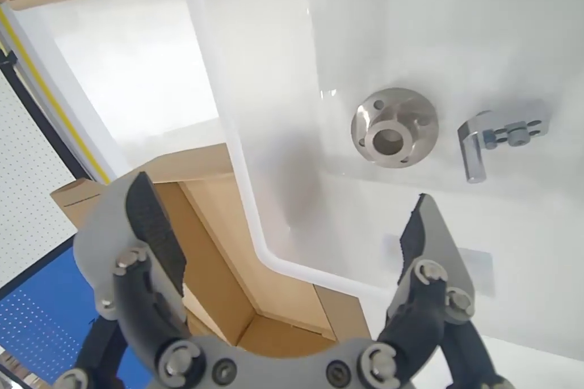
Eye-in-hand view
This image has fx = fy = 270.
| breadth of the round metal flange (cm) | 5 |
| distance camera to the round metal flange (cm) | 17 |
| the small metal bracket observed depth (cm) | 14 |
